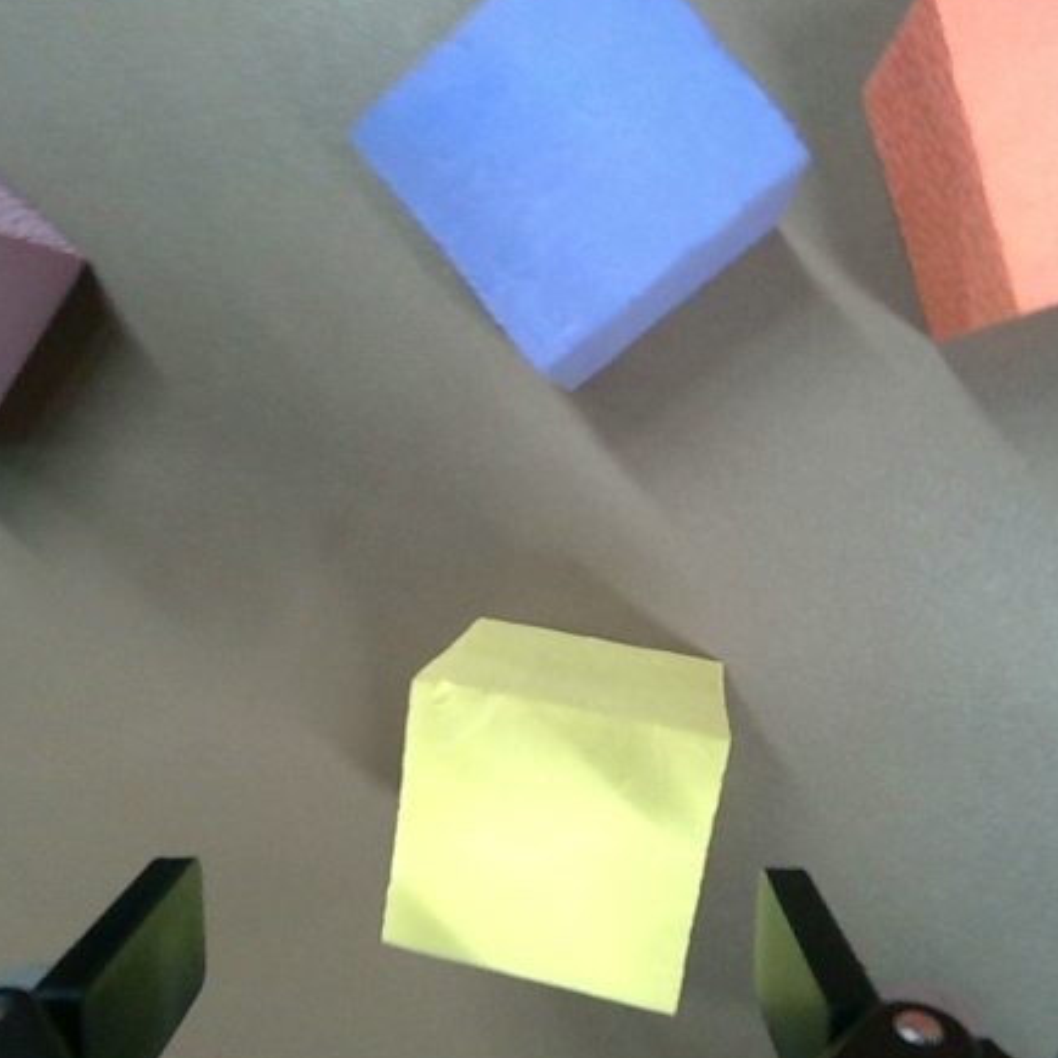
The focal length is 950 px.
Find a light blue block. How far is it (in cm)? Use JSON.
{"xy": [578, 145], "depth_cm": 16.9}
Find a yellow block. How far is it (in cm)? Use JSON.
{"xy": [564, 754], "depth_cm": 18.6}
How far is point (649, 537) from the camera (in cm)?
23.7
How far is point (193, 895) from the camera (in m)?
0.148
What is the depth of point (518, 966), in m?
0.195
